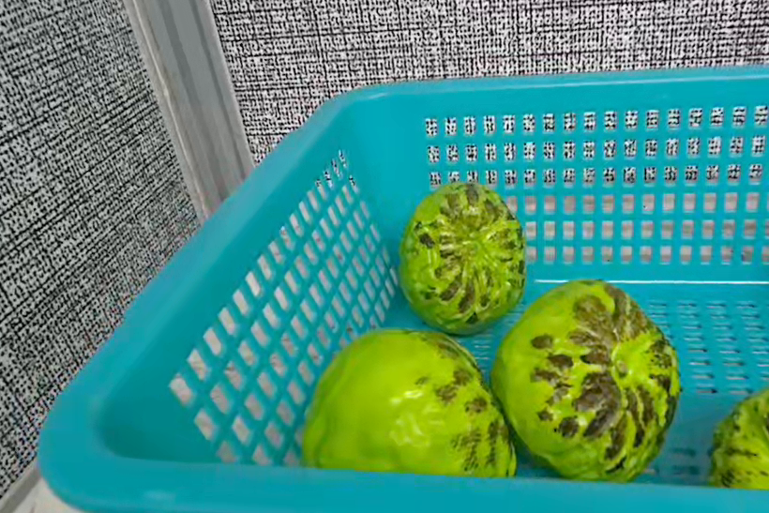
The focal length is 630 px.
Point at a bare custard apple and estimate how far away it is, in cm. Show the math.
Location: (466, 241)
Edge pixels: (399, 258), (524, 258)
Span in pixels = 524 - 399 = 125 px
Actual span: about 6.0 cm
Distance = focal length * actual span / span in pixels = 630 * 6.0 / 125 = 30.2 cm
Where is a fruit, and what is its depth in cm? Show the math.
Location: (585, 378)
Edge pixels: (522, 316), (658, 452)
Span in pixels = sqrt((658 - 522)^2 + (452 - 316)^2) = 192 px
Actual span: about 6.5 cm
Distance = focal length * actual span / span in pixels = 630 * 6.5 / 192 = 21.3 cm
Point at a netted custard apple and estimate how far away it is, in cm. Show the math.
Location: (403, 413)
Edge pixels: (314, 395), (497, 408)
Span in pixels = sqrt((497 - 314)^2 + (408 - 395)^2) = 183 px
Actual span: about 6.1 cm
Distance = focal length * actual span / span in pixels = 630 * 6.1 / 183 = 21.0 cm
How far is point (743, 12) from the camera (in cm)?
43.3
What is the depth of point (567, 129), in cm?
32.6
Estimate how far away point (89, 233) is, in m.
0.40
